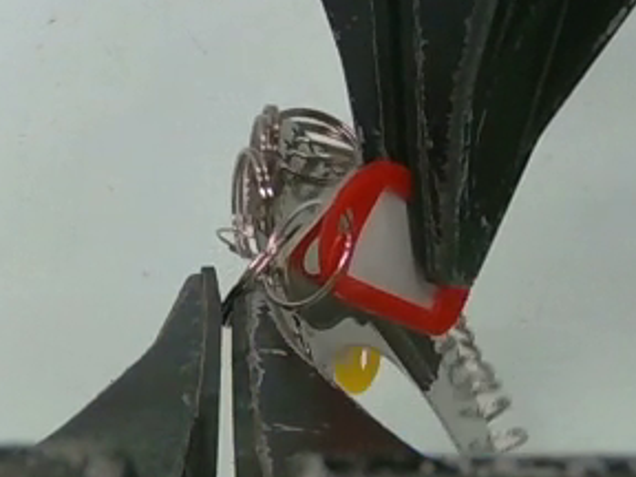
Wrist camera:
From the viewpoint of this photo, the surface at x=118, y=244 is 541 millimetres away.
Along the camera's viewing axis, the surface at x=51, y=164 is 607 millimetres out.
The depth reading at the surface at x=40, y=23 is 691 millimetres.
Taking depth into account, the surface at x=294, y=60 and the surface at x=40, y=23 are 281 millimetres apart.
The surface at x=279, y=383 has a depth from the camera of 99 millimetres.
